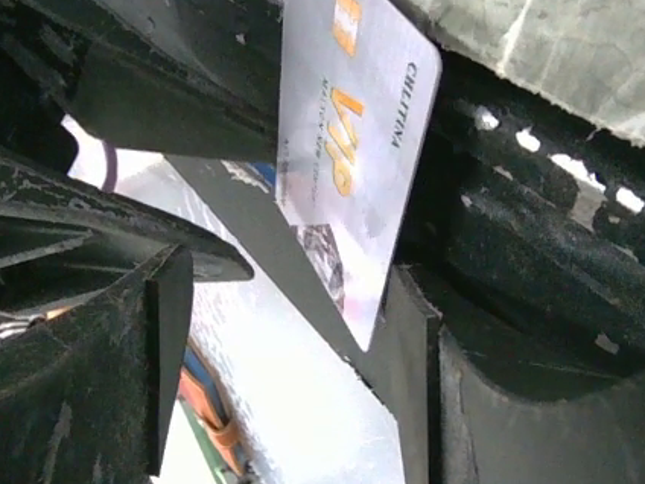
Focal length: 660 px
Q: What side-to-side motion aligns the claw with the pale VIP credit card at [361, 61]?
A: 0.015 m to the right.
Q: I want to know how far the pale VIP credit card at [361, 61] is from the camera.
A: About 0.123 m.
